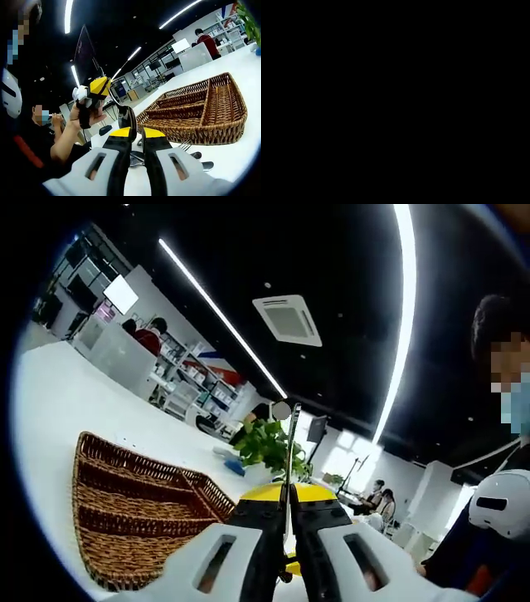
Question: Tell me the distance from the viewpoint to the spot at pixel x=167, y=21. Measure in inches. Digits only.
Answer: 104.3

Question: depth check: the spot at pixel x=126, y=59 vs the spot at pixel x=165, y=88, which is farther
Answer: spot at pixel x=126, y=59

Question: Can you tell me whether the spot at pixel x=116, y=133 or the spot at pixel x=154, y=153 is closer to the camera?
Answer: spot at pixel x=154, y=153

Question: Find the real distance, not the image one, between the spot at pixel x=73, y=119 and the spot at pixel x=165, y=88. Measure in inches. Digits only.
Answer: 29.9

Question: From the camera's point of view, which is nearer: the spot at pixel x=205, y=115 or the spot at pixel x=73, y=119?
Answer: spot at pixel x=205, y=115

